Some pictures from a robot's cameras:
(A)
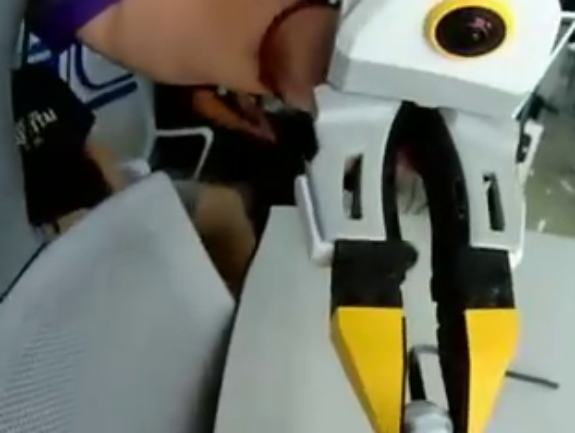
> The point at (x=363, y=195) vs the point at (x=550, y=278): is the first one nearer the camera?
yes
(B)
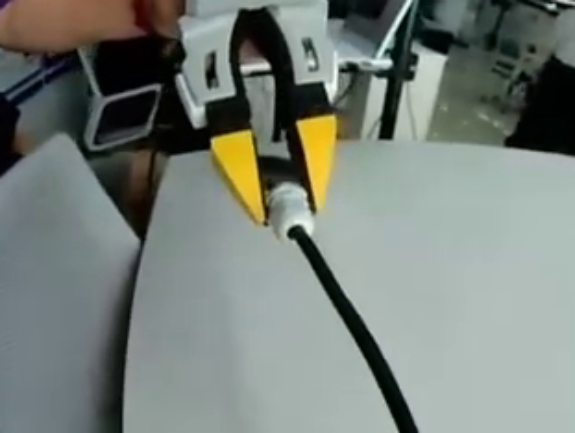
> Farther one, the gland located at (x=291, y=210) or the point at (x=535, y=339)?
the point at (x=535, y=339)
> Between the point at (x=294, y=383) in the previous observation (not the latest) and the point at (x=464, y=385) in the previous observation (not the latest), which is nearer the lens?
the point at (x=464, y=385) in the previous observation (not the latest)
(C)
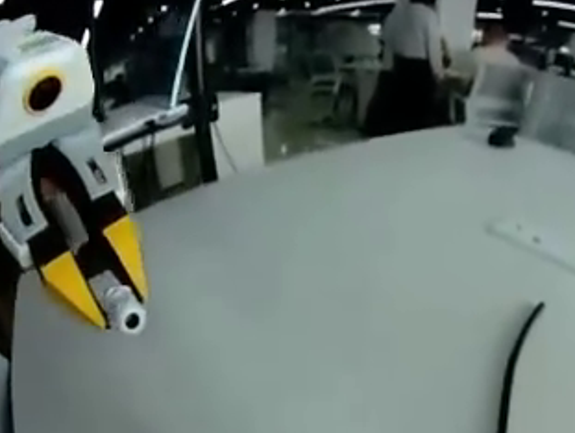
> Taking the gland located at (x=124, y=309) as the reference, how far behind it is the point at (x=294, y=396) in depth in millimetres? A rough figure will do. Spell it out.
seventy-four millimetres
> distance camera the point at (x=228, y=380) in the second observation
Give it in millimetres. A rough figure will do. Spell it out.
two hundred eighty-four millimetres
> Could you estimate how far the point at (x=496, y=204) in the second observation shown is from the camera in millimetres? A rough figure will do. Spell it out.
five hundred fourteen millimetres
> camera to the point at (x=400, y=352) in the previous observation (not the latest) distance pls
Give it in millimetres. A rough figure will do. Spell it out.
two hundred ninety-eight millimetres
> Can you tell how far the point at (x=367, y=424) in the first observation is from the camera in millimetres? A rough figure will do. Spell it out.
two hundred eighty-one millimetres
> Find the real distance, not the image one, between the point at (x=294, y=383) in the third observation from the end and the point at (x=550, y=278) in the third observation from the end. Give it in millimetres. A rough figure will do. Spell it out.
four hundred eight millimetres
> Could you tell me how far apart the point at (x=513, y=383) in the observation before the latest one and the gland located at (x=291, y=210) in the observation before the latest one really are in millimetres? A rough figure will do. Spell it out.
two hundred forty millimetres
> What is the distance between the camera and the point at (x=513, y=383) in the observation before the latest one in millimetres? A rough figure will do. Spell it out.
two hundred sixty-one millimetres
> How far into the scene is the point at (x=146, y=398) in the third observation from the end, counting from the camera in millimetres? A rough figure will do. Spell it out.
two hundred seventy millimetres
